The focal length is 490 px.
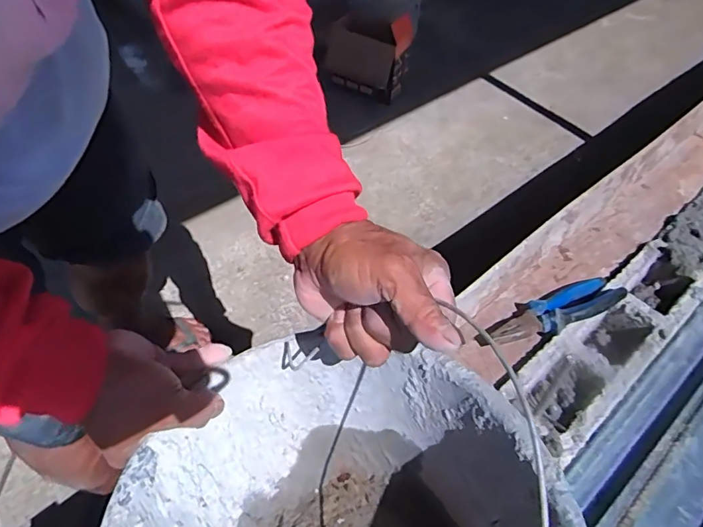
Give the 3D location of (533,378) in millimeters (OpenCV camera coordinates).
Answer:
(202, 128, 542)

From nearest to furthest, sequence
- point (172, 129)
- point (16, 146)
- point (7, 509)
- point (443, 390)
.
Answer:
point (443, 390), point (16, 146), point (7, 509), point (172, 129)

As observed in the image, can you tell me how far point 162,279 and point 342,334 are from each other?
3.146 feet

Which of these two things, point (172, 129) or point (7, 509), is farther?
point (172, 129)

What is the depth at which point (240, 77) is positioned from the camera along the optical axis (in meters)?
0.287

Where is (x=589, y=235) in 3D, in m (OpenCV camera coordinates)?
(0.351, -0.042, 0.721)

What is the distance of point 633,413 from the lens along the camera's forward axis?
1.748ft

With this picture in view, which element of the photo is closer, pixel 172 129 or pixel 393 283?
pixel 393 283

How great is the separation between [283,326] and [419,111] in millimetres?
1011

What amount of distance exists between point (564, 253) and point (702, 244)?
0.187 meters

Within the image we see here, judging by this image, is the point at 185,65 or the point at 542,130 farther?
the point at 542,130

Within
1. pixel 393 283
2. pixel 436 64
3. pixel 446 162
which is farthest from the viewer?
pixel 436 64

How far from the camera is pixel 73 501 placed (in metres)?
0.830

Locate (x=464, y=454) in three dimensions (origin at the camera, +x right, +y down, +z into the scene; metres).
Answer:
(0.084, 0.143, 0.366)

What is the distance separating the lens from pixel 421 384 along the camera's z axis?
0.374m

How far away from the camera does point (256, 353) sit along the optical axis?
39.3 cm

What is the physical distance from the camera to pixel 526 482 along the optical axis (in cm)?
29.6

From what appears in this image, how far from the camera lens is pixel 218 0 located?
27.5cm

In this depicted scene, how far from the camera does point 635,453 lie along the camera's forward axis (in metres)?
0.503

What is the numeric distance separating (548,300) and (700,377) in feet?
0.602

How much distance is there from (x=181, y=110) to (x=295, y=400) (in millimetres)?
1163

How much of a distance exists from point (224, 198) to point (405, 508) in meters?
1.100

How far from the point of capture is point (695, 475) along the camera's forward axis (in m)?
0.479
